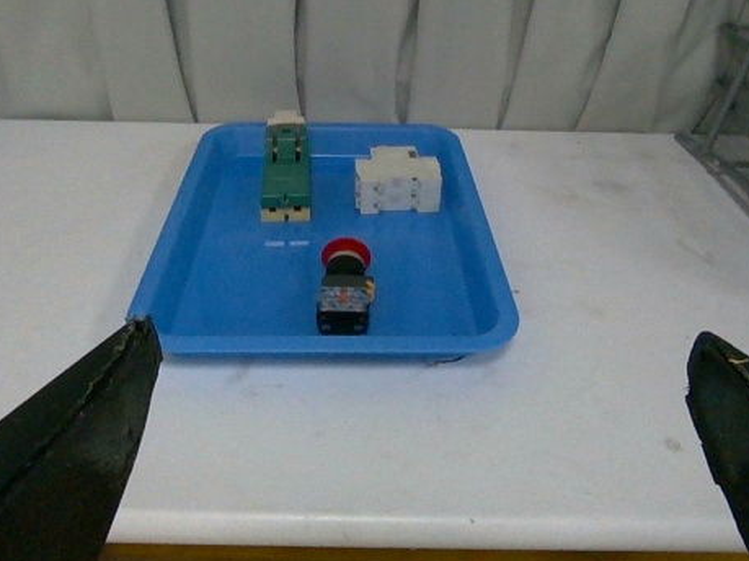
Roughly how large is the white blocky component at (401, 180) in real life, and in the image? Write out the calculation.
Actual span ~ 7.7 cm
Edge pixels: (356, 180), (441, 180)
Span in the image = 441 - 356 = 85 px
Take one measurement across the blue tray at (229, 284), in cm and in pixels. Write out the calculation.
Actual span ~ 25.9 cm
Edge pixels: (159, 240), (491, 240)
Span in the image = 491 - 159 = 332 px
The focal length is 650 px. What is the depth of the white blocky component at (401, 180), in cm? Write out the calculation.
Depth = focal length * actual span / span in the image = 650 * 7.7 / 85 = 58.9 cm
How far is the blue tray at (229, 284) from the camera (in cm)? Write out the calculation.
Depth = focal length * actual span / span in the image = 650 * 25.9 / 332 = 50.7 cm
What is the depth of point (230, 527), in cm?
34.5
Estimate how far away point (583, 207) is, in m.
0.614
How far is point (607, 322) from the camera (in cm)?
48.1
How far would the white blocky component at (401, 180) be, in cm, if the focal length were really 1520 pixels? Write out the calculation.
Depth = focal length * actual span / span in the image = 1520 * 7.7 / 85 = 137.7 cm
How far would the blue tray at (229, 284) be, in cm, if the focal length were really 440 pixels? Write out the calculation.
Depth = focal length * actual span / span in the image = 440 * 25.9 / 332 = 34.3 cm
